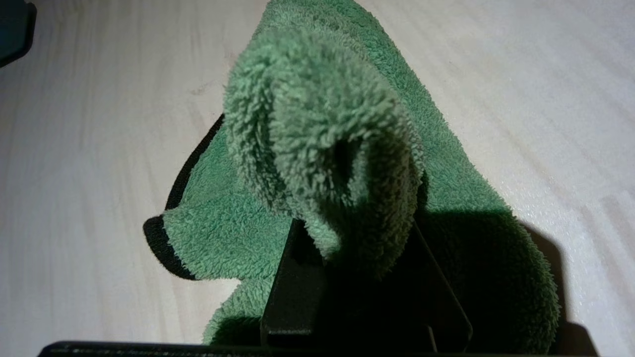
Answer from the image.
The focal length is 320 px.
Query: what depth is point (x=524, y=136) at
Use cm. Return JSON.
Result: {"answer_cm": 12.5}
Query: what depth is point (x=105, y=62) at
Use cm. Return JSON.
Result: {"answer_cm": 22.2}
Query: what depth is point (x=37, y=58) at
Use cm. Return JSON.
Result: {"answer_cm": 25.1}
Query: what depth is point (x=66, y=140) at
Use cm. Return JSON.
Result: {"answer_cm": 21.3}
